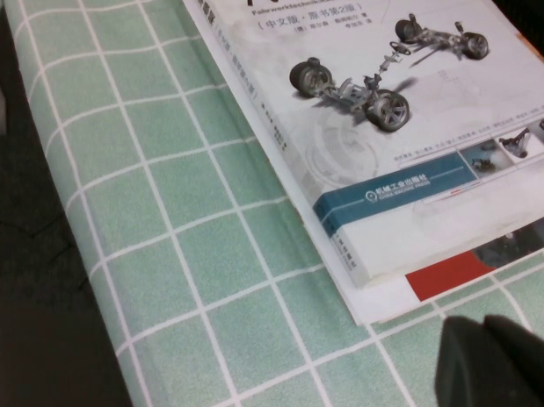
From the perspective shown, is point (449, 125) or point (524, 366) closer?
point (524, 366)

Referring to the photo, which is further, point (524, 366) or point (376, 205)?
point (376, 205)

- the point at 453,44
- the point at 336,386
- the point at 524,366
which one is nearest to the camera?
the point at 524,366

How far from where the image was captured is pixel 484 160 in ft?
1.017

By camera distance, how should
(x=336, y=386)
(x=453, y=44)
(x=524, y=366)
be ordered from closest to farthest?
(x=524, y=366)
(x=336, y=386)
(x=453, y=44)

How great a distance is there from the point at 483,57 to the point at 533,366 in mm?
306

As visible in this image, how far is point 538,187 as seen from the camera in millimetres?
305

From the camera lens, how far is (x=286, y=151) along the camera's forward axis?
11.87 inches

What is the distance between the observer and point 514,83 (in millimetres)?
345

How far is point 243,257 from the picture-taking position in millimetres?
287

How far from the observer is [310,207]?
28.9 centimetres

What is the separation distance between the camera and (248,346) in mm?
263

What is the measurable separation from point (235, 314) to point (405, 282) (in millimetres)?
89

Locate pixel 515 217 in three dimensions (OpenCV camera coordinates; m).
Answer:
(0.132, 0.008, 0.294)

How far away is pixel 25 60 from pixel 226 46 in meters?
0.137

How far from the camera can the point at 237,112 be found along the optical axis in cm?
34.0

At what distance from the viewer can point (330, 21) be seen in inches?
13.92

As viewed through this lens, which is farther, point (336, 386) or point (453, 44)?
point (453, 44)

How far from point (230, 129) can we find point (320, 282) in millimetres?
114

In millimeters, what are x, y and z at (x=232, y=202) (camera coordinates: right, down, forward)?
(-23, -1, 304)

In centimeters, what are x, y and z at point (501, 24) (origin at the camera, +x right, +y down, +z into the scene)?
(15.9, -12.5, 37.6)

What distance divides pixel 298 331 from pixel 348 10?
0.717ft

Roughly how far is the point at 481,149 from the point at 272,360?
0.565ft
